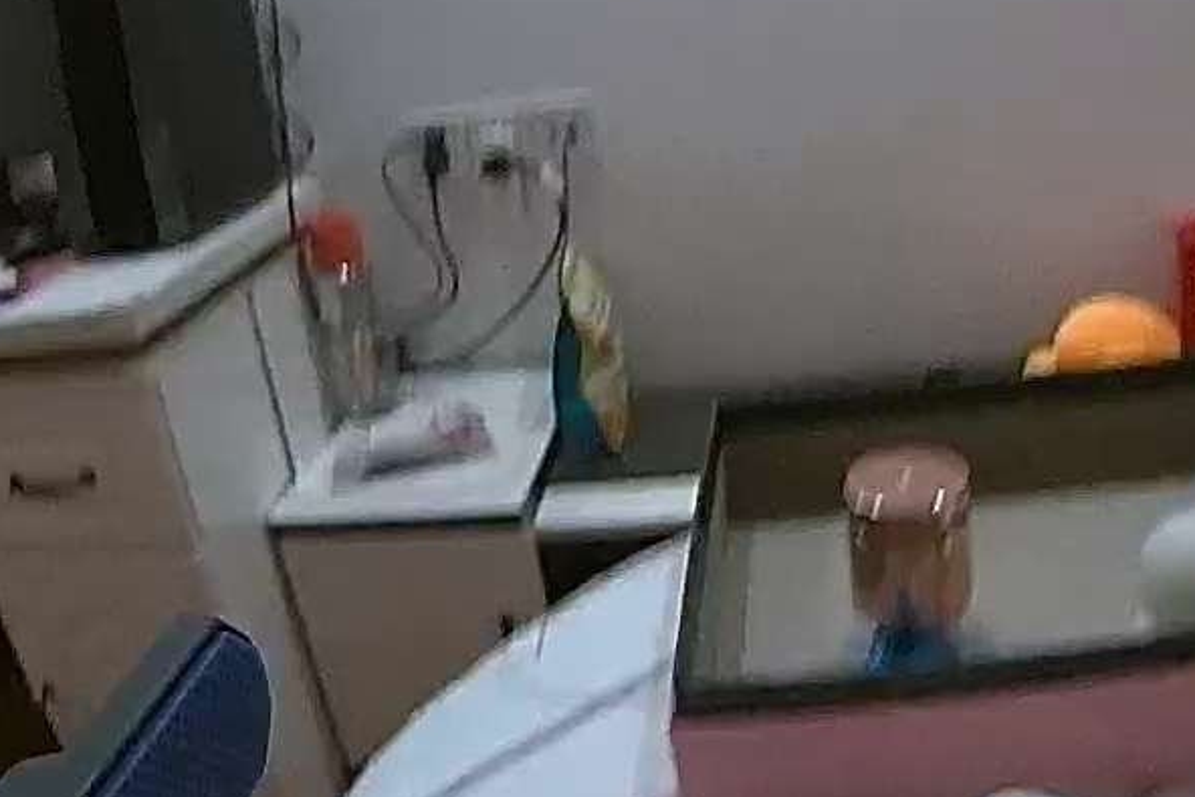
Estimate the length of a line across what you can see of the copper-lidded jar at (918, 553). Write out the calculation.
Actual size ≈ 4.4 cm
Endpoints: (848, 553), (971, 553)
Apparent size = 971 − 848 = 123 px
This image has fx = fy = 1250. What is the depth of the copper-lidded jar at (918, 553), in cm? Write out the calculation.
Depth = focal length × actual size ÷ apparent size = 1250 × 4.4 ÷ 123 = 44.7 cm
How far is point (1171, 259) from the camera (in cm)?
158.6
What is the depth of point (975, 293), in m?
1.598
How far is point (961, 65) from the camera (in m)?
1.523
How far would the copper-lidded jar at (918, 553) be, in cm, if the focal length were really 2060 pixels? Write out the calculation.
Depth = focal length × actual size ÷ apparent size = 2060 × 4.4 ÷ 123 = 73.7 cm
